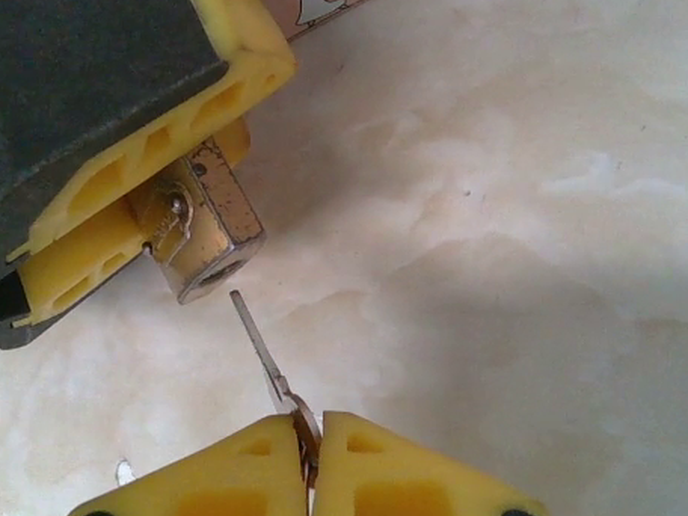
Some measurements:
How far apart are the spot at (649, 423) and the spot at (313, 208) in real space, point to point, in m?
~0.079m
depth from camera for the spot at (649, 423)
Give it in m.
~0.102m
Assess if the spot at (554, 248) is at a larger distance from the camera than the spot at (313, 208). Answer yes or no.
No
